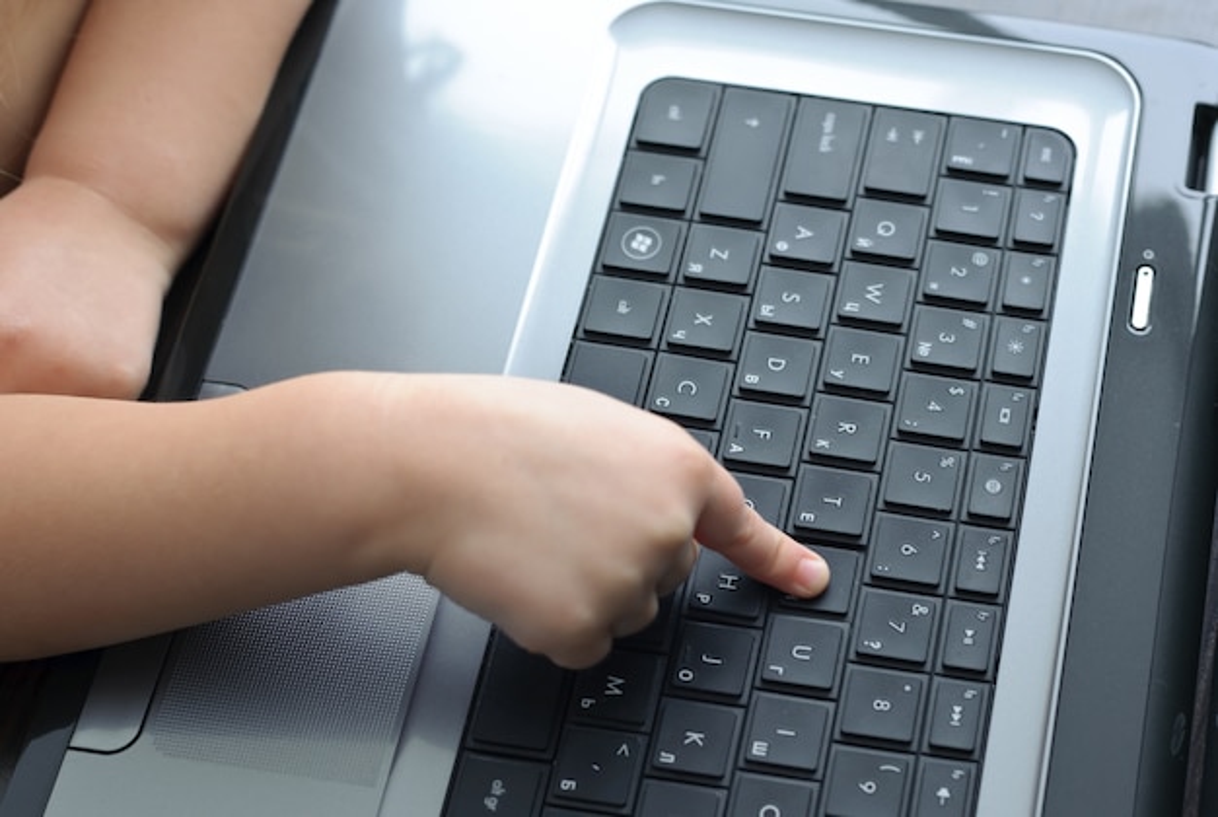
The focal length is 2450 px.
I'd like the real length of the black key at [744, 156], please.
My estimate is 0.035 meters.
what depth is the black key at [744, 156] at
That's 0.654 meters.
